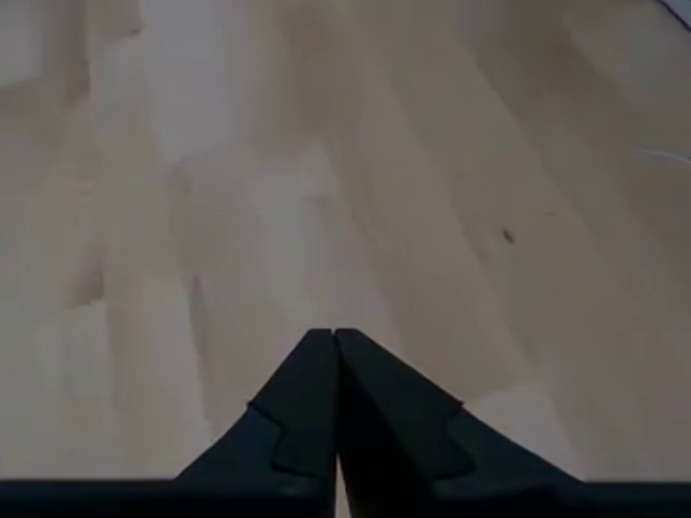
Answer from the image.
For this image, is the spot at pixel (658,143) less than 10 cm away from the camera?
No
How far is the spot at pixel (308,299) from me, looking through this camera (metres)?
0.272 m from the camera.
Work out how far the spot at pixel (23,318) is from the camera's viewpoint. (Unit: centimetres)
Estimated at 30.4 cm.
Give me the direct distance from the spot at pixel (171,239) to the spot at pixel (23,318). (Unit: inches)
Just about 3.5 in.
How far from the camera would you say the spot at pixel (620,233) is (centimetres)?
Estimated at 25.5 cm.
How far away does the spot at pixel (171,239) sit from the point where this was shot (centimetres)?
Approximately 30.7 cm.
